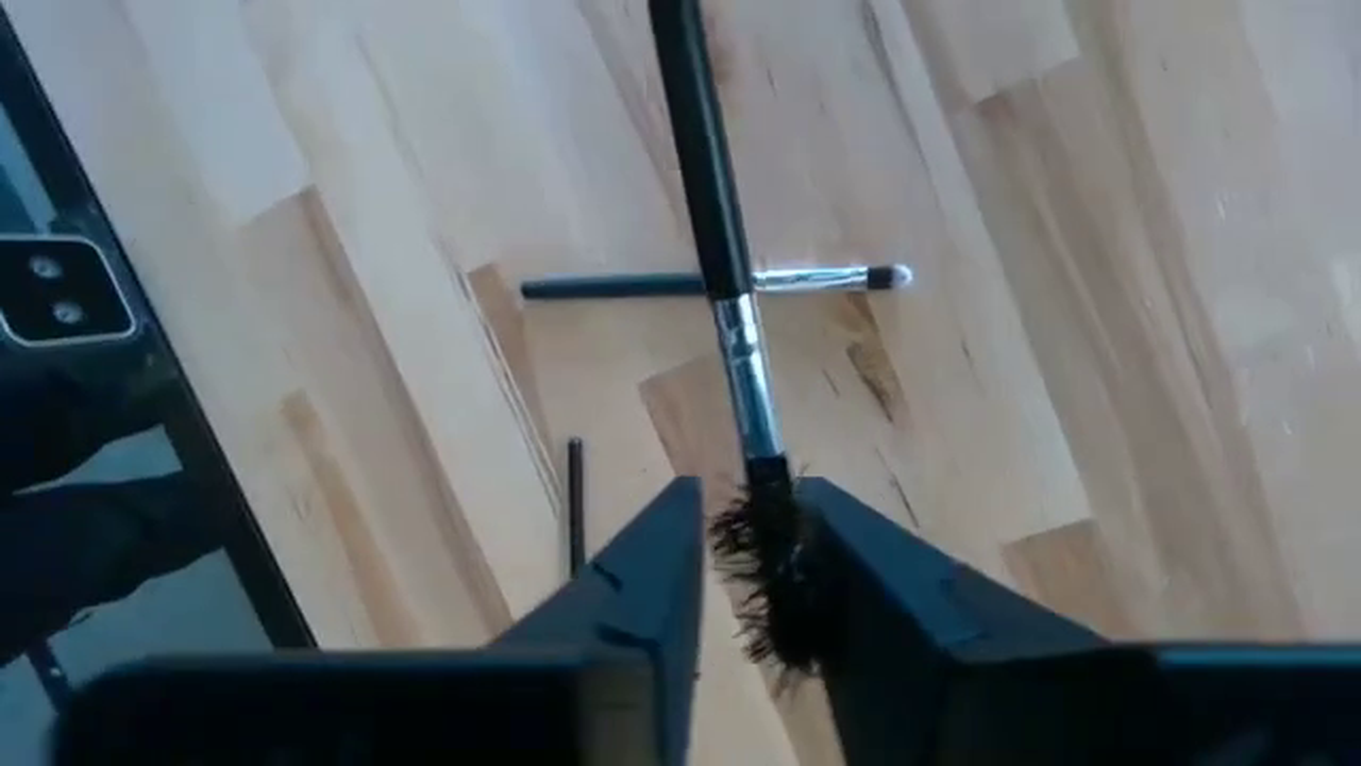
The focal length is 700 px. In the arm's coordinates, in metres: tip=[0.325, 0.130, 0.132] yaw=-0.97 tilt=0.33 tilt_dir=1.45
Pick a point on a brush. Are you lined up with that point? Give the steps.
Brush: at (768, 552)
Where the gripper would land: (760, 501)
Error right in the picture: about 0.004 m
Error up in the picture: about -0.001 m
Picture right, in the arm's axes = (cos(yaw), sin(yaw)) = (cos(-0.97), sin(-0.97)) = (0.565, -0.825)
Picture up, in the arm's axes = (-sin(yaw), cos(yaw)) = (0.825, 0.565)
Move = error right * picture right + error up * picture up = 0.004 * (0.565, -0.825) + (-0.001) * (0.825, 0.565) = (0.001, -0.004) m
Goal = tip + move = (0.325, 0.130) + (0.001, -0.004) = (0.326, 0.126) m
Length of the move = sqrt(0.001^2 + (-0.004)^2) = 0.004 m
Lined up (within 0.02 m)? 0.004 < 0.02, so yes
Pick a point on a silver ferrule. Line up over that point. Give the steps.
Silver ferrule: at (734, 311)
Where the gripper would land: (760, 501)
Error right in the picture: about -0.001 m
Error up in the picture: about 0.031 m
Picture right, in the arm's axes = (cos(yaw), sin(yaw)) = (cos(-0.97), sin(-0.97)) = (0.565, -0.825)
Picture up, in the arm's axes = (-sin(yaw), cos(yaw)) = (0.825, 0.565)
Move = error right * picture right + error up * picture up = -0.001 * (0.565, -0.825) + 0.031 * (0.825, 0.565) = (0.025, 0.018) m
Goal = tip + move = (0.325, 0.130) + (0.025, 0.018) = (0.350, 0.148) m
Length of the move = sqrt(0.025^2 + 0.018^2) = 0.031 m
Lined up before the move (within 0.02 m)? 0.031 >= 0.02, so no
